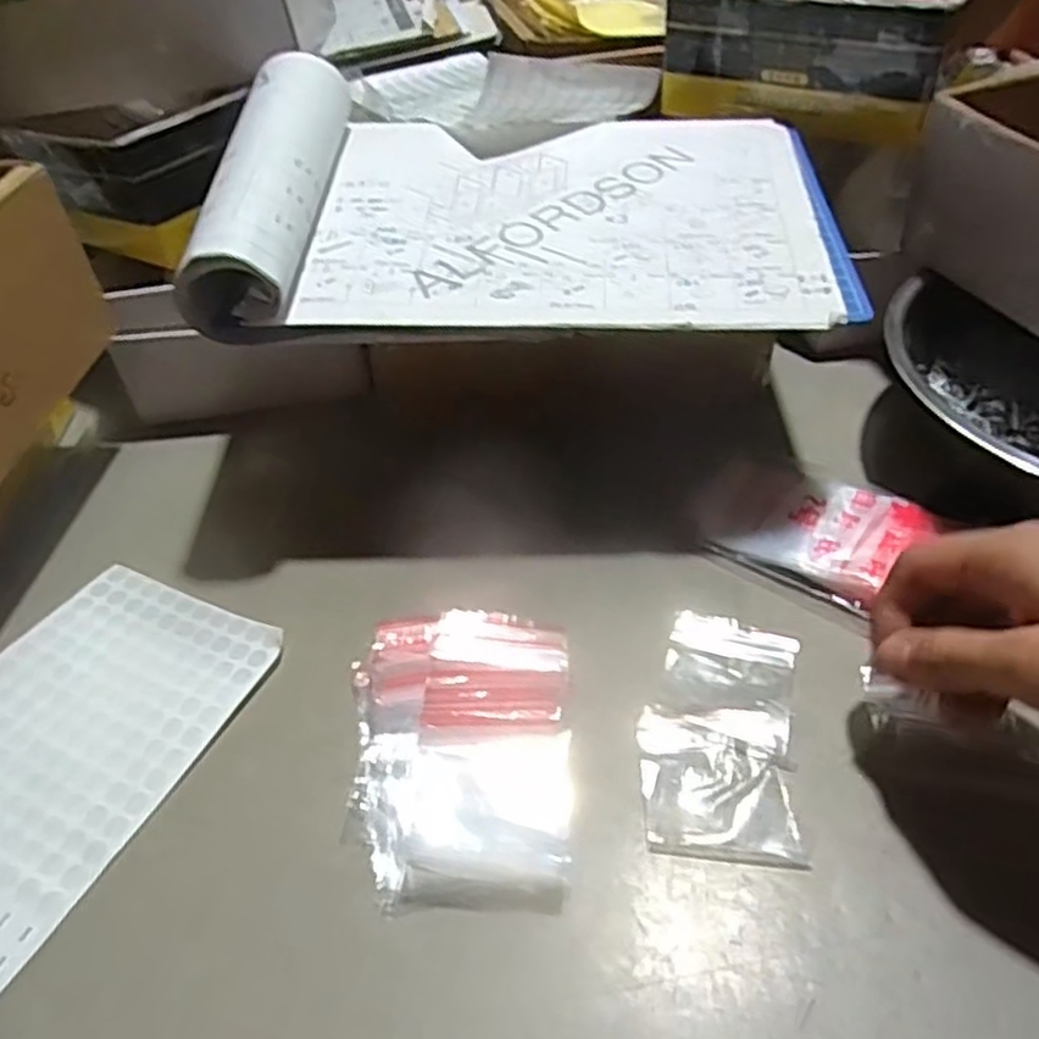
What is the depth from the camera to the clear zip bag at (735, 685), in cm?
38.4
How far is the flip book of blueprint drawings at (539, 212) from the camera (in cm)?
44.4
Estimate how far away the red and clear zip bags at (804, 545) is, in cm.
43.5
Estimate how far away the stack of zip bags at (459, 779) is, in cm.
35.6
